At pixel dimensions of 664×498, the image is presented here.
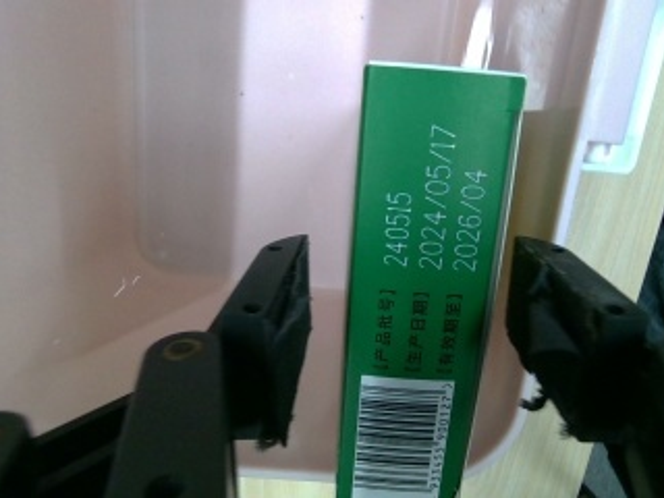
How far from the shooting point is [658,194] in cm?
22.1

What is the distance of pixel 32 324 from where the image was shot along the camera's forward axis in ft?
0.512

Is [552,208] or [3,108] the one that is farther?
[3,108]

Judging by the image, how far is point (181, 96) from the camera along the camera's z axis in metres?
0.213

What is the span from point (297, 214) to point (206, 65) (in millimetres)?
80

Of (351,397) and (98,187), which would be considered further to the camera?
(98,187)

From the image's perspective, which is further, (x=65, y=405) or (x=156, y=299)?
(x=156, y=299)

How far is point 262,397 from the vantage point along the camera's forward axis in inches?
3.04

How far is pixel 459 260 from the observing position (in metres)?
0.084

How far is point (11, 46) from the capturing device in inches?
6.21

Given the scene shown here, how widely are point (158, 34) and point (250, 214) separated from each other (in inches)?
3.51

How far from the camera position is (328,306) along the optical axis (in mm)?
228

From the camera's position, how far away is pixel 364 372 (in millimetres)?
98

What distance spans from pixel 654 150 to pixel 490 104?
0.206 meters

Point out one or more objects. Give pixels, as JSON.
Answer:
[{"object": "green carton", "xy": [430, 281]}]

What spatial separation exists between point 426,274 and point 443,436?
0.131 ft

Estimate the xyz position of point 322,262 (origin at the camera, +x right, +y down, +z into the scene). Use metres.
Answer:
(-0.004, 0.007, 0.234)

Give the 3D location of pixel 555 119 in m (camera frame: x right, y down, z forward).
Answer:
(0.052, -0.030, 0.100)
